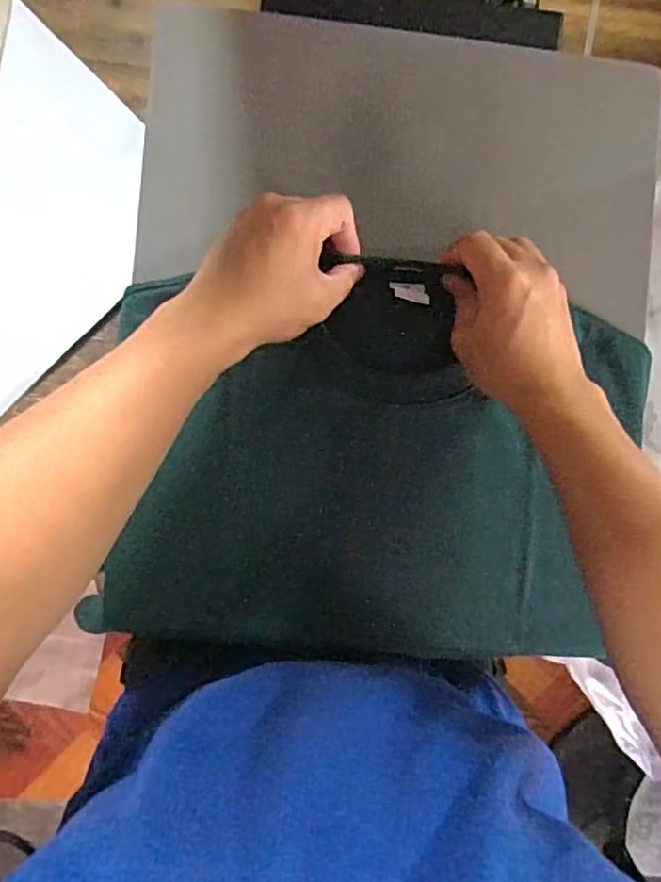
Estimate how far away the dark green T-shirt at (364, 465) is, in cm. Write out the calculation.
Endpoints: (77, 609), (600, 631)
True size ≈ 38.6 cm
Size in the image = √((600 − 77)² + (631 − 609)²) = 523 px
Focal length ≈ 630 px
Distance from the camera = focal length × true size ÷ size in the image = 630 × 38.6 ÷ 523 = 46.5 cm
